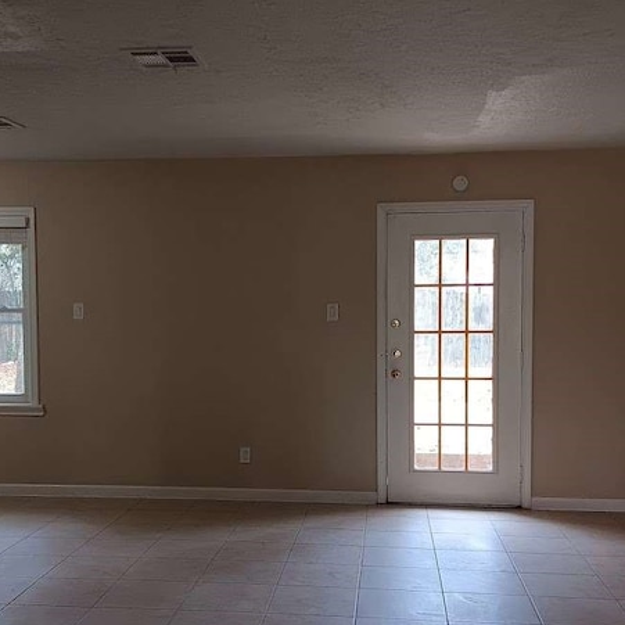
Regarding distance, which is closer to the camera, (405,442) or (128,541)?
(128,541)

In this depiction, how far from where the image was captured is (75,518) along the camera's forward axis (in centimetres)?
540

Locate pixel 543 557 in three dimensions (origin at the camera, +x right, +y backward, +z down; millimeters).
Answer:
(1210, -4632, 1284)

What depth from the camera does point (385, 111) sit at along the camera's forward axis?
448 cm

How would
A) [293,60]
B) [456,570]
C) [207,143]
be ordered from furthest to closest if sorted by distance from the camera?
[207,143] → [456,570] → [293,60]

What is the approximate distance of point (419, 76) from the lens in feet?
12.5

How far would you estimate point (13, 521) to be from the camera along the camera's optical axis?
17.4 feet

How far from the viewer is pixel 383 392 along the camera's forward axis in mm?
5808

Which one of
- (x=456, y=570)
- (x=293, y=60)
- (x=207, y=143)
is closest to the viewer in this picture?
(x=293, y=60)

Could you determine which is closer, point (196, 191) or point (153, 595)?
point (153, 595)

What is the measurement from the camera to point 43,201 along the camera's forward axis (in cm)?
600

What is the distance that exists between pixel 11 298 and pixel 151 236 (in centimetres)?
111

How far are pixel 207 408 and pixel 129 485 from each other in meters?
0.76

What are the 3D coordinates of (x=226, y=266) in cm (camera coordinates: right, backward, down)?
(-57, -591, -30)

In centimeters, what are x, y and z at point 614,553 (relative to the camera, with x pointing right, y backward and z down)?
(160, -472, 128)

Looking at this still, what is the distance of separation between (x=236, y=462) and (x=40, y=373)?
1484 mm

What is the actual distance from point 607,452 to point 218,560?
8.72 feet

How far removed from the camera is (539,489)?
5717 mm

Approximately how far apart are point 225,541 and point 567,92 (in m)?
2.90

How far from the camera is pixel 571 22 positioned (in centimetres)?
314

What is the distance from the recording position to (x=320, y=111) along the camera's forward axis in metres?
4.47

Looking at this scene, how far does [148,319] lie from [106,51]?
109 inches

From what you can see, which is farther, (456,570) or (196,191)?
(196,191)
